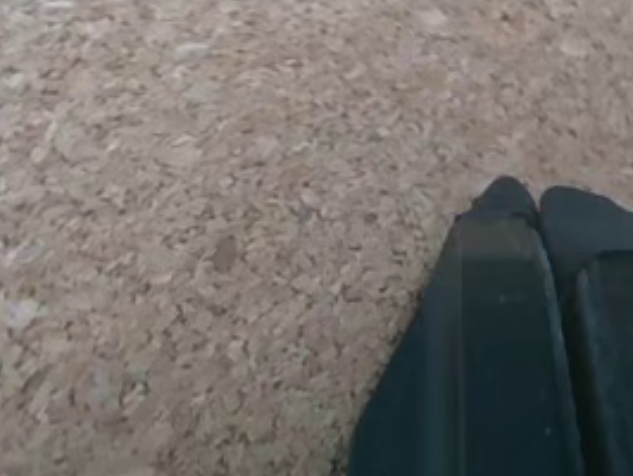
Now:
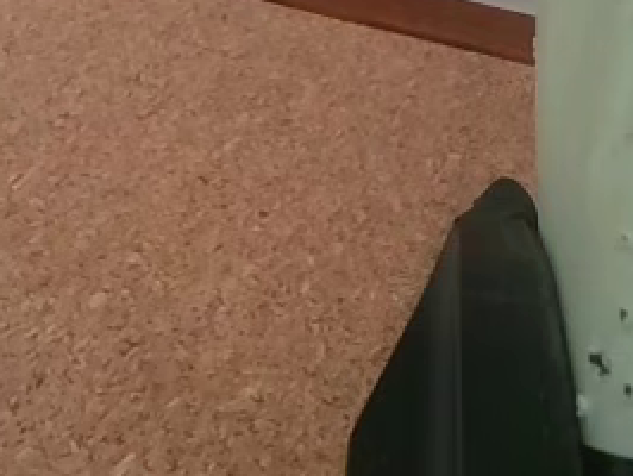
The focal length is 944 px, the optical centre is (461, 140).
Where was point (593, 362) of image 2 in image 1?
moved
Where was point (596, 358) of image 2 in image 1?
moved
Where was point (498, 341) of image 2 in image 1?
on the gripper
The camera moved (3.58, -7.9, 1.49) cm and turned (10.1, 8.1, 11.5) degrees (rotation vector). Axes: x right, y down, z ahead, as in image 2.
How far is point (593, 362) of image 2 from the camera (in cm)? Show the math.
Match in image 1: it moved, so can't triangulate
Estimated depth ≈ 6.4 cm
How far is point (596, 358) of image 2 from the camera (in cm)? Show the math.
Match in image 1: it moved, so can't triangulate
Estimated depth ≈ 6.4 cm
